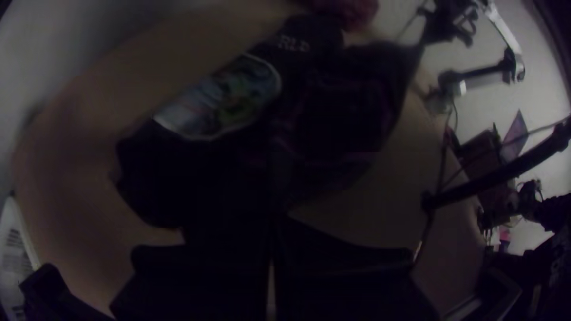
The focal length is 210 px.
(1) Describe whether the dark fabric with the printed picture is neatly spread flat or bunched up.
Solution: The dark fabric is bunched up and crumpled.
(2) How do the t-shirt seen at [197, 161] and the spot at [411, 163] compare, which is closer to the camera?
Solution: t-shirt seen at [197, 161]
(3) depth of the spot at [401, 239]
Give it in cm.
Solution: 28.8
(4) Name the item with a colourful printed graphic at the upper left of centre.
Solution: Dark printed cloth, likely a t-shirt
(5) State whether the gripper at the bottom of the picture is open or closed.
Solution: Almost closed, with a narrow gap
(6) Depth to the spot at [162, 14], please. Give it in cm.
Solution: 39.6
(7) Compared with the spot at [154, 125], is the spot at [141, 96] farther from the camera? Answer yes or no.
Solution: yes
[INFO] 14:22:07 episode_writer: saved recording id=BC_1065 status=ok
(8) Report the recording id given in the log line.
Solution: The recording id is BC_1065.
